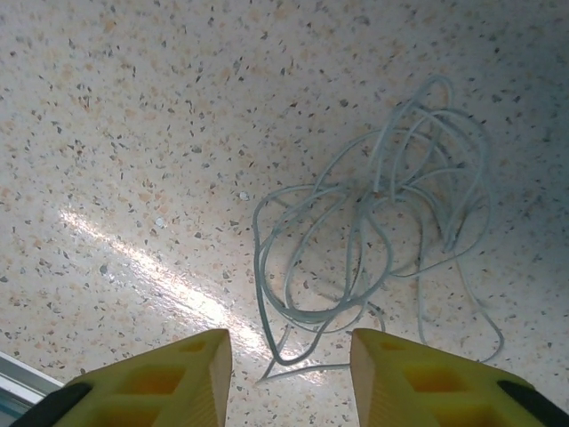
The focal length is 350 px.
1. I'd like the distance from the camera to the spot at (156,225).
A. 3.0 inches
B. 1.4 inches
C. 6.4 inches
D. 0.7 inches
C
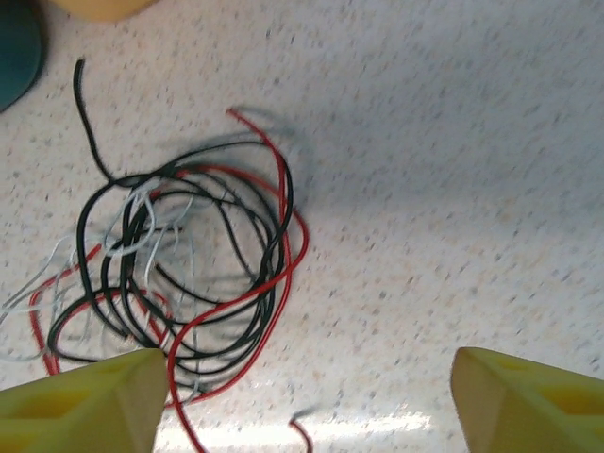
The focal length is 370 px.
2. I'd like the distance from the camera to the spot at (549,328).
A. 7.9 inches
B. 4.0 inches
A
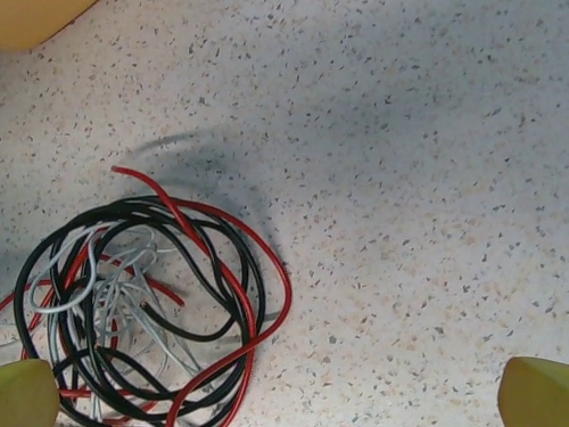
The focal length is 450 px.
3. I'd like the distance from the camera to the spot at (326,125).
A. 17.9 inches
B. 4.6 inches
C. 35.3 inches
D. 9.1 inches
D
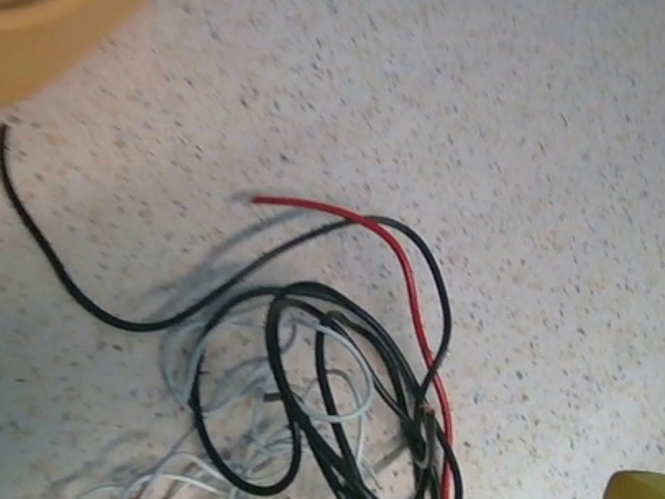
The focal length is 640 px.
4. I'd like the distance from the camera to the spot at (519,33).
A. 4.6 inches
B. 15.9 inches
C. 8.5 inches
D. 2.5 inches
B
